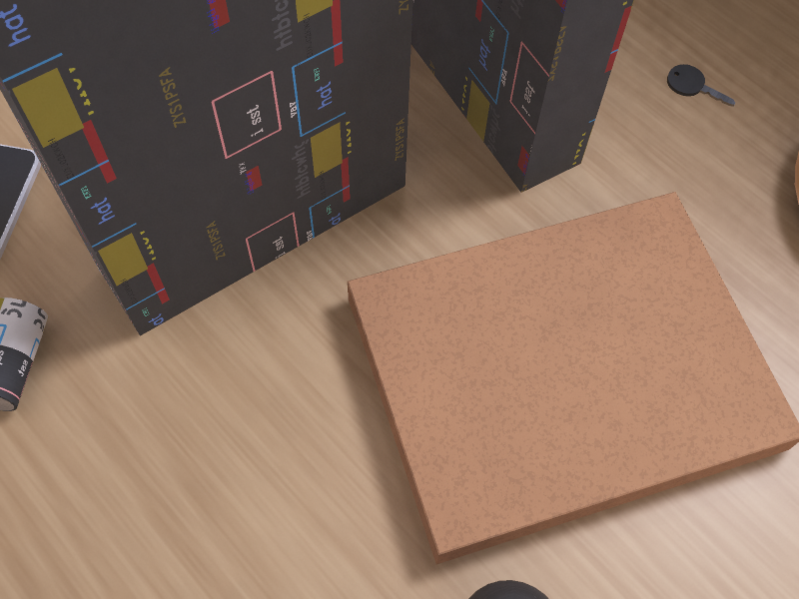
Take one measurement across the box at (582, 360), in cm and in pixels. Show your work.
Actual size ≈ 22.6 cm
Edges: (389, 423), (738, 310)
Size in pixels = √((738 − 389)² + (423 − 310)²) = 367 px
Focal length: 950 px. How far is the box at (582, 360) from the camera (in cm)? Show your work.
Distance = focal length × actual size ÷ size in pixels = 950 × 22.6 ÷ 367 = 58.5 cm
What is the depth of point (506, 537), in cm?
53.6
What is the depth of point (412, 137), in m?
0.68
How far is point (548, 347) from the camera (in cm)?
57.4
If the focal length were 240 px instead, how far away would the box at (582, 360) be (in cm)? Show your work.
Distance = focal length × actual size ÷ size in pixels = 240 × 22.6 ÷ 367 = 14.8 cm
